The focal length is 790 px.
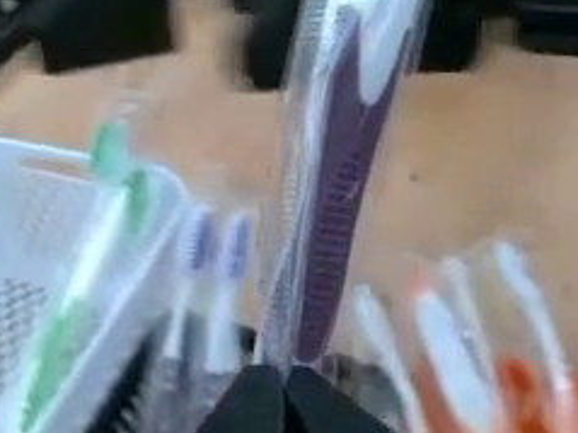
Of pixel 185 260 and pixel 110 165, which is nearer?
pixel 185 260

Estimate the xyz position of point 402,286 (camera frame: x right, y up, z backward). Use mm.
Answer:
(42, -27, -301)

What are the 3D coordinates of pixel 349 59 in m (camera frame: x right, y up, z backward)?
(0.008, 0.022, -0.115)

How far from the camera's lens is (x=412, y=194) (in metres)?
0.458

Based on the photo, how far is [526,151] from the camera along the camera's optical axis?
479 mm

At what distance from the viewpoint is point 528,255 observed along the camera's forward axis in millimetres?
418

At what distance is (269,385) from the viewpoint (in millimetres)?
98

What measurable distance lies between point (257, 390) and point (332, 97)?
44mm

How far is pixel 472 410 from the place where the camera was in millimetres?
278

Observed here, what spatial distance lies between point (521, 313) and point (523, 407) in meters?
0.038

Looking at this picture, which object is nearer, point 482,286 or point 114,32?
point 114,32

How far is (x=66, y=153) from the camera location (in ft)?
1.196

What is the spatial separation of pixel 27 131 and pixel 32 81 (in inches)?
2.51

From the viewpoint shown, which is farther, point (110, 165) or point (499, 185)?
point (499, 185)

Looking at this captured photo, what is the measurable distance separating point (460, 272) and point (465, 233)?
0.410 ft

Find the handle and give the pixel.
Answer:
(305, 337)

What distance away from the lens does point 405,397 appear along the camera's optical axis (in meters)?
0.281

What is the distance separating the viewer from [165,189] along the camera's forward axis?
34.5 centimetres
